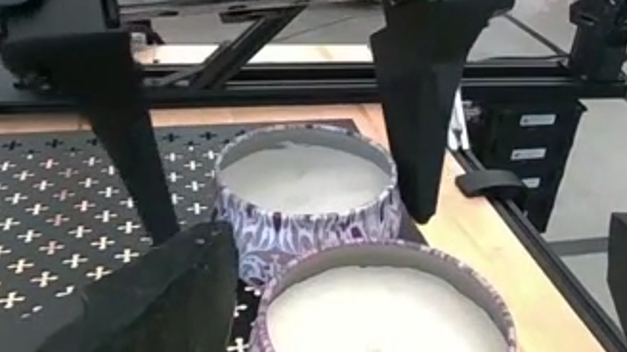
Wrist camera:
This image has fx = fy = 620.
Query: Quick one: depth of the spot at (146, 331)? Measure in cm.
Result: 7.4 cm
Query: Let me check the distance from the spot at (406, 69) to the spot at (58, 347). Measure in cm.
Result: 16.4 cm
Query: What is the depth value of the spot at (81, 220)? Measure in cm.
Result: 44.9 cm
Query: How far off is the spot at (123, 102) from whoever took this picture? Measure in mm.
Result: 172 mm
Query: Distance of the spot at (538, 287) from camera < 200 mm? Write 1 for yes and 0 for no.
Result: 0
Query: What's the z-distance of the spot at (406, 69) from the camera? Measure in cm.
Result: 20.9 cm
